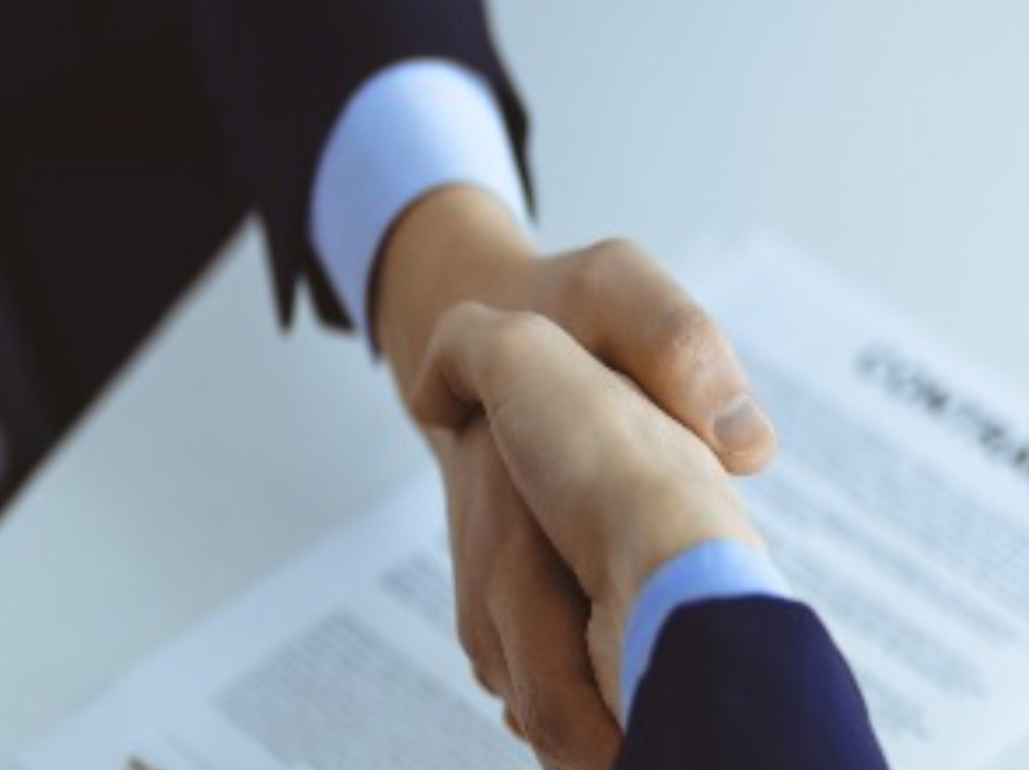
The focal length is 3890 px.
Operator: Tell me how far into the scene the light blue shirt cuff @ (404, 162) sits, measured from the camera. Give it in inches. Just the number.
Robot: 50.1
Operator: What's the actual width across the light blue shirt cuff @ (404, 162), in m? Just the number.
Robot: 0.080
